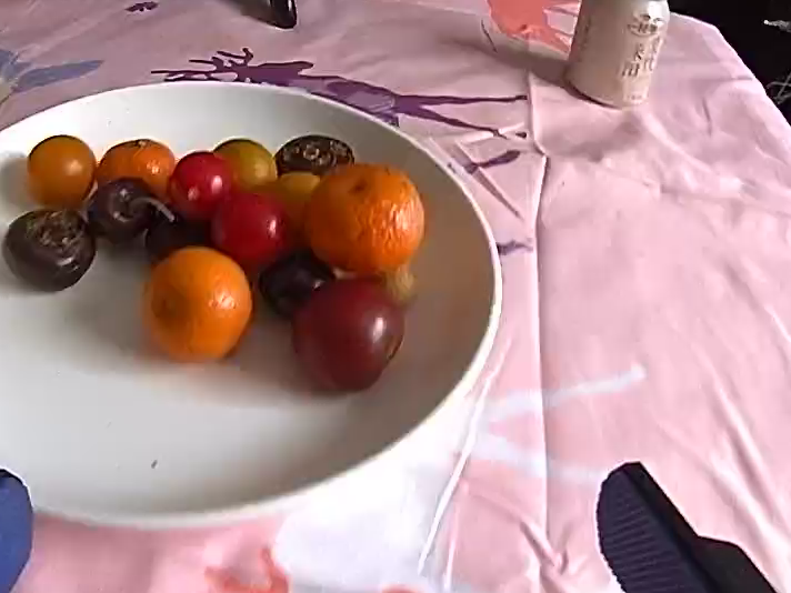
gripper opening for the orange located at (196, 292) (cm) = 4.0
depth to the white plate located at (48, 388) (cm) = 24.1
